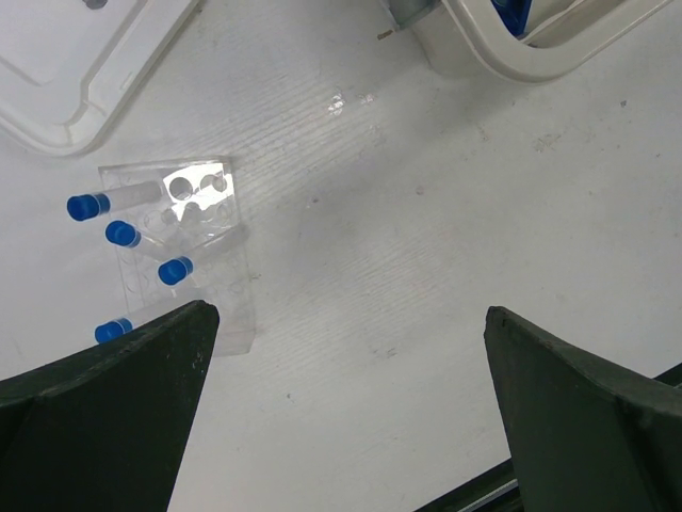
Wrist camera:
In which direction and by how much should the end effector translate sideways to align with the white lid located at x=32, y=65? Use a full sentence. The left/right displacement of the white lid located at x=32, y=65 relative to the tool tip is 21.1 cm to the left.
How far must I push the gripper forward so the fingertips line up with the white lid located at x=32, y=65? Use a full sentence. Depth-wise, along the approach, the white lid located at x=32, y=65 lies in front of the fingers by 20.0 cm.
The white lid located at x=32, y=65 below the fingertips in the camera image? No.
